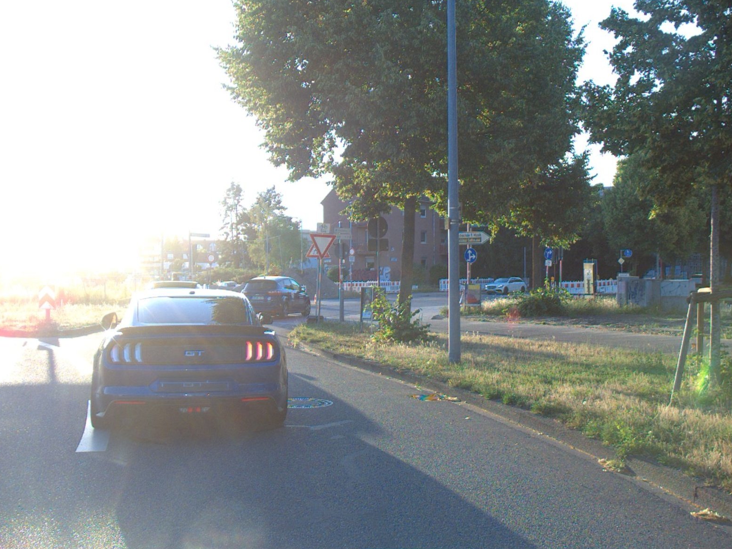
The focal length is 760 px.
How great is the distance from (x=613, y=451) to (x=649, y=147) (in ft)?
12.2

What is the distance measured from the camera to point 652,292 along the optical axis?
89.1 feet

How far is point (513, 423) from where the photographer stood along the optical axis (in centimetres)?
803

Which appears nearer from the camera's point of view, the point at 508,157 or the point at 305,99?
the point at 508,157

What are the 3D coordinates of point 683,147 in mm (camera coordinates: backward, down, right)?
(-8638, -1397, 3649)

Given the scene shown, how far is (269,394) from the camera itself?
7003 millimetres

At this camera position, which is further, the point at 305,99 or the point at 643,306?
the point at 643,306

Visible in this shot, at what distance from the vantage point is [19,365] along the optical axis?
1339 centimetres

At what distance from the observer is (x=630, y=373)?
10406 millimetres

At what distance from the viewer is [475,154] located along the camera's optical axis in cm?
1562

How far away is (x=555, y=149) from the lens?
15125 mm

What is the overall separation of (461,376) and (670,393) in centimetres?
285

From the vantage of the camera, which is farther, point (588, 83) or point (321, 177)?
point (321, 177)

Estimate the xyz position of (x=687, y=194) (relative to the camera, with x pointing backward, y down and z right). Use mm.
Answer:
(-9334, -949, 4004)

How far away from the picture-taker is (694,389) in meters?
8.57

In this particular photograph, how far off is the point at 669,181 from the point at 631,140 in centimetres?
67

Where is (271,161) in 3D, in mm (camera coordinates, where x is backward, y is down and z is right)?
(-19172, -2733, -2401)

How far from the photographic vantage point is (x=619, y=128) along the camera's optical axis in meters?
9.00

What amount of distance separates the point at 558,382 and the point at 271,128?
1205cm

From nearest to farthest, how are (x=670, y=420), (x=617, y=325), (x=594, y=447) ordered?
(x=594, y=447)
(x=670, y=420)
(x=617, y=325)

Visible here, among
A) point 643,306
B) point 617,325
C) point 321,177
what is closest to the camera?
point 321,177

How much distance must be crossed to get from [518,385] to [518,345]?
587 cm

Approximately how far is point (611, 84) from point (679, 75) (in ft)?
5.47
